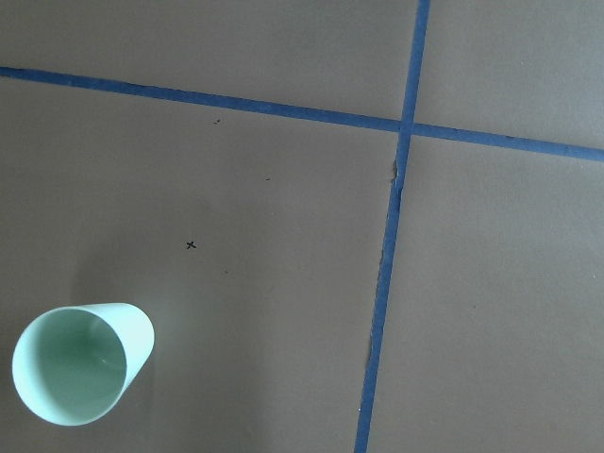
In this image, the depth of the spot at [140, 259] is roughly 36.6cm.
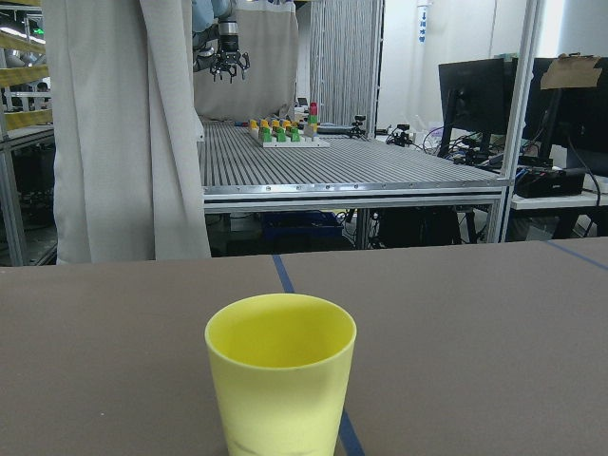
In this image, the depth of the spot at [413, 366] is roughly 34.6cm.
